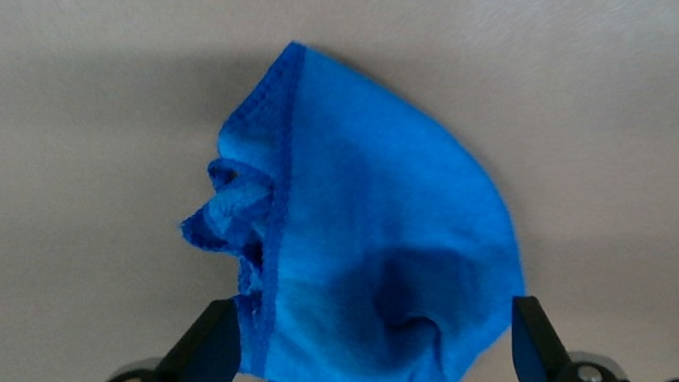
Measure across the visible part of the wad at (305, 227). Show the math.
Real size ≈ 13.5 cm
Edges: (218, 144), (462, 375)
Size in the image = √((462 − 218)² + (375 − 144)²) = 336 px
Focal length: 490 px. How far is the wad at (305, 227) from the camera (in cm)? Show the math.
Depth = focal length × real size ÷ size in the image = 490 × 13.5 ÷ 336 = 19.7 cm
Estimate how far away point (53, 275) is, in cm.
22.0
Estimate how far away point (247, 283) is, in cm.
20.0
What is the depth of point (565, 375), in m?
0.106
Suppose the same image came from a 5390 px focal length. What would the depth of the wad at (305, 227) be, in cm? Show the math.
Depth = focal length × real size ÷ size in the image = 5390 × 13.5 ÷ 336 = 216.6 cm
